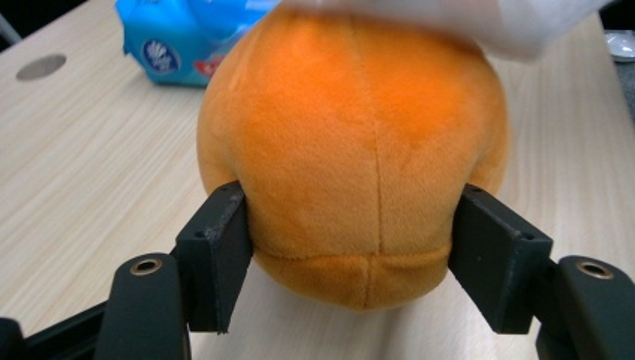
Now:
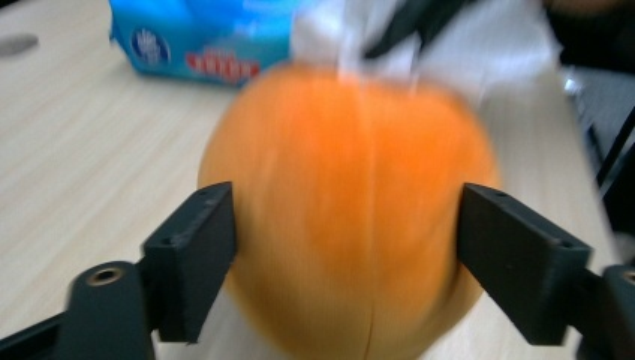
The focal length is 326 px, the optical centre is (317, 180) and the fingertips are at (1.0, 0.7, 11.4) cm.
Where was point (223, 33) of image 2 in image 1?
[227, 35]
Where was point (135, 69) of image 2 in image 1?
[151, 81]
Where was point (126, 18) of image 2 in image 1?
[137, 30]
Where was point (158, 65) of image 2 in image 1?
[169, 74]
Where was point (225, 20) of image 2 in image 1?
[226, 21]
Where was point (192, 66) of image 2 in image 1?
[201, 73]
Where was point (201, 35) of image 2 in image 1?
[207, 40]
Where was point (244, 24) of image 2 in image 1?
[246, 24]
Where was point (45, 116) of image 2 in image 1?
[71, 133]
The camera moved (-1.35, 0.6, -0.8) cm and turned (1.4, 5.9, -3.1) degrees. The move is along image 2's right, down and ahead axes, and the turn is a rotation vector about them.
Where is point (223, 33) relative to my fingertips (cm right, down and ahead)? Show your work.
In image 1: (227, 35)
Lens distortion: small
Without the rotation = (227, 35) rotated by (-1.4, -5.9, 3.1) degrees = (199, 34)
Disparity in x = 199 − 223 = -24 px
Pixels from centre = 199 − 317 = -118 px
Depth = (focal length × move right − pixels from centre × move ahead) ÷ disparity = (326 × (-1.35) − (-118) × (-0.8)) ÷ (-24) = (-440.1 − 94.4) ÷ (-24) = -534.5 ÷ (-24) = 22.3 cm
Right of the camera = (x − centre x) × depth ÷ focal length = (223 − 317) × 22.3 ÷ 326 = -6.4 cm
Down from the camera = (y − centre y) × depth ÷ focal length = (33 − 180) × 22.3 ÷ 326 = -10.1 cm
From the fingertips = (right, down, depth) − fingertips = (-6.4, -10.1, 22.3) − (1.0, 0.7, 11.4) = (-7.4, -10.8, 10.9) cm
Would closing now pinch that exact spot? no
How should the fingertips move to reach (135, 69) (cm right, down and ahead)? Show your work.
In image 1: (151, 81)
Lens distortion: small
Without the rotation = (151, 81) rotated by (-1.4, -5.9, 3.1) degrees = (114, 74)
Disparity in x = 114 − 135 = -21 px
Pixels from centre = 114 − 317 = -203 px
Depth = (focal length × move right − pixels from centre × move ahead) ÷ disparity = (326 × (-1.35) − (-203) × (-0.8)) ÷ (-21) = (-440.1 − 162.4) ÷ (-21) = -602.5 ÷ (-21) = 28.7 cm
Right of the camera ≈ -16.2 cm
Down from the camera ≈ -9.8 cm
From the fingertips = (right, down, depth) − fingertips = (-16.2, -9.8, 28.7) − (1.0, 0.7, 11.4) = (-17.2, -10.5, 17.3) cm
Would closing now pinch that exact spot? no
